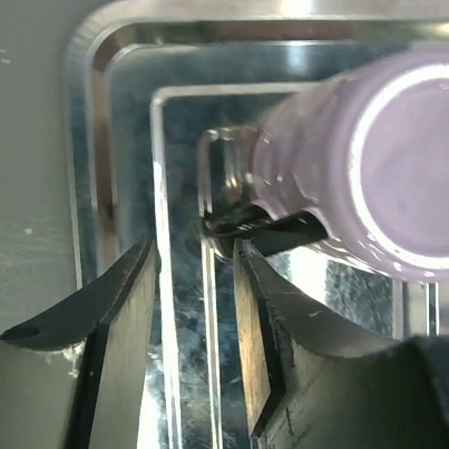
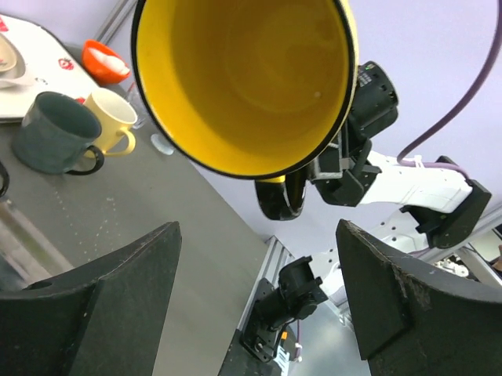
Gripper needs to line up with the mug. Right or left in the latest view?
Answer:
left
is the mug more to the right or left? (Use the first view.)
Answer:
right
